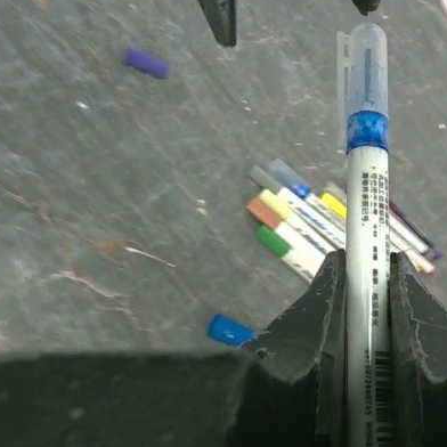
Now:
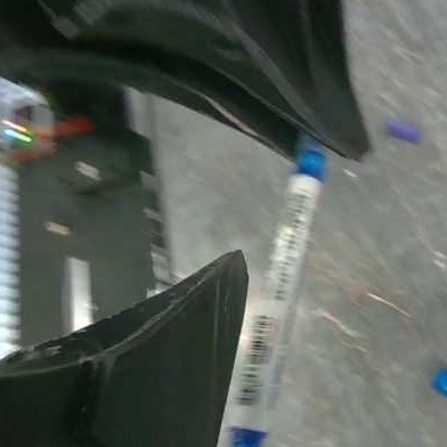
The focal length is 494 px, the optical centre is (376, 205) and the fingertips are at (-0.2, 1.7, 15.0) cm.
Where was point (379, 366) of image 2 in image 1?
[147, 326]
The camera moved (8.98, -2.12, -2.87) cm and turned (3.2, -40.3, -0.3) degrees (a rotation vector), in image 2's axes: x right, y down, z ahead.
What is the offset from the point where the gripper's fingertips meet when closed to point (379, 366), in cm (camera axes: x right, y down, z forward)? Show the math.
In image 1: (147, 326)
Lens distortion: small
Without the rotation = (147, 326) rotated by (-3.2, 40.3, 0.3) degrees = (511, 348)
Disparity in x = 511 - 379 = 132 px
Pixels from centre = 511 - 376 = 135 px
Depth = (focal length * move right - pixels from centre * move ahead) / disparity = (494 * 8.98 - 135 * (-2.87)) / 132 = (4436.12 - (-387.45)) / 132 = 4823.57 / 132 = 36.5 cm
Right of the camera = (x - centre x) * depth / focal length = (379 - 376) * 36.5 / 494 = 0.2 cm
Down from the camera = (y - centre y) * depth / focal length = (366 - 205) * 36.5 / 494 = 11.9 cm
Offset = (right, down, depth) - fingertips = (0.2, 11.9, 36.5) - (-0.2, 1.7, 15.0) = (0.4, 10.2, 21.5) cm
Is that point where the fingertips would close? no
